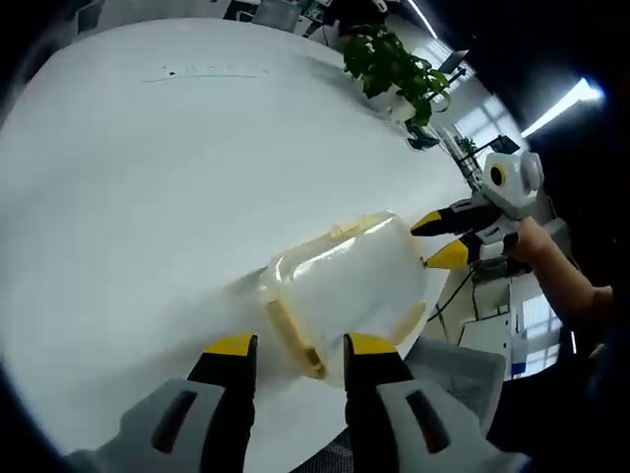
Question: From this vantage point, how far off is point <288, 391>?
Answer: about 6.4 in

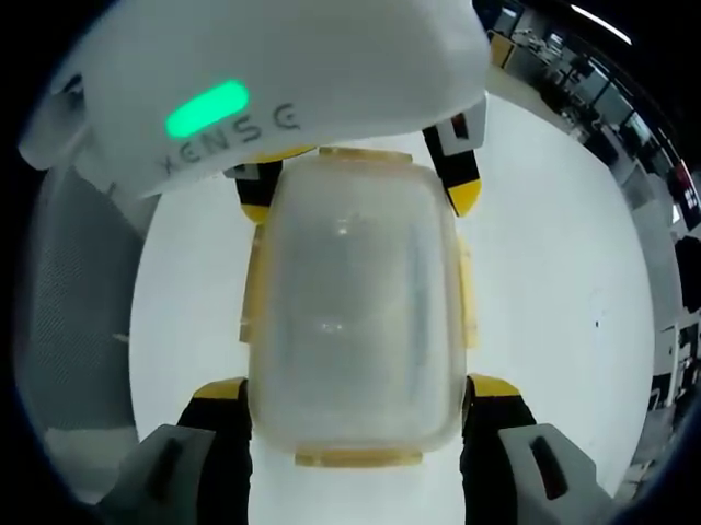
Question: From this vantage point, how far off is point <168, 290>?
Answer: about 6.8 in

